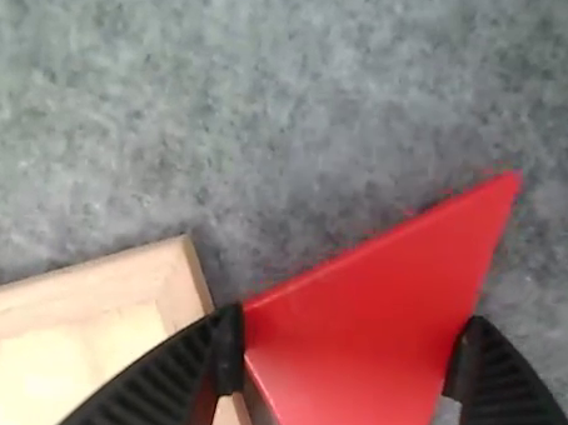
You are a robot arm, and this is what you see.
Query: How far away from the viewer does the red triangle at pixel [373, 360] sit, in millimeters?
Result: About 119 millimeters
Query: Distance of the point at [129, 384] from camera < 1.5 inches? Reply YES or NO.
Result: NO
